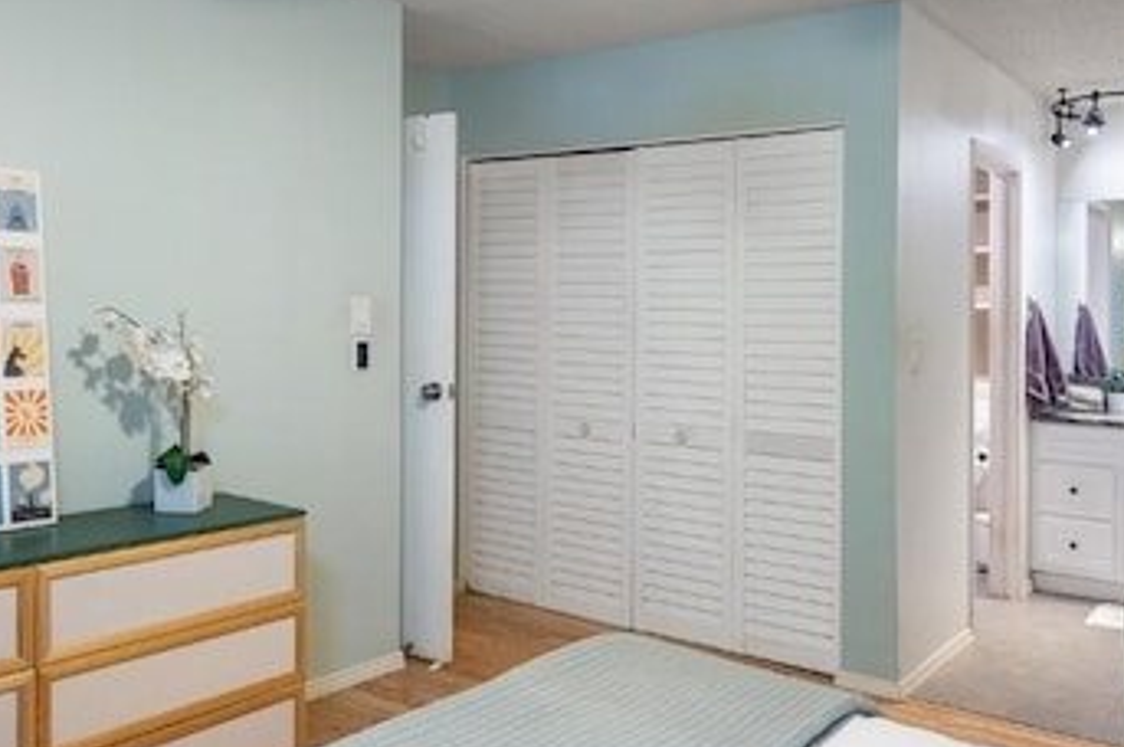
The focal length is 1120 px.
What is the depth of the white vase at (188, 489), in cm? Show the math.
Endpoints: (151, 489), (214, 489)
True size: about 18.1 cm
Size in the image = 214 - 151 = 63 px
Depth = focal length * true size / size in the image = 1120 * 18.1 / 63 = 321.8 cm
